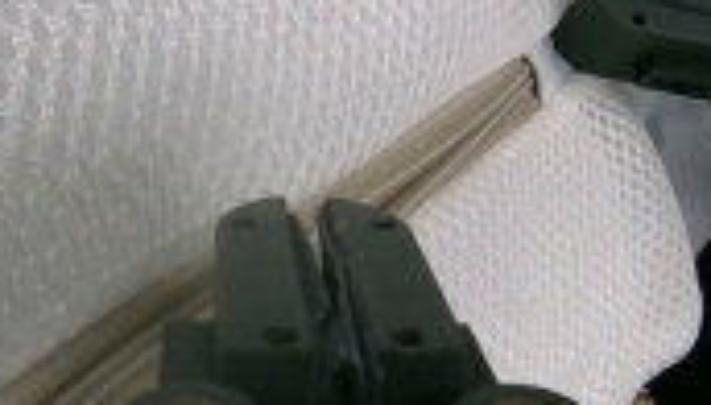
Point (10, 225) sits 105 millimeters from the camera.
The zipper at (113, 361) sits 98 millimeters from the camera.
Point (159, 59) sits 122 millimeters from the camera.
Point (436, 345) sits 80 millimeters from the camera.
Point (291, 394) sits 78 millimeters from the camera.
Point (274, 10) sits 139 millimeters from the camera.
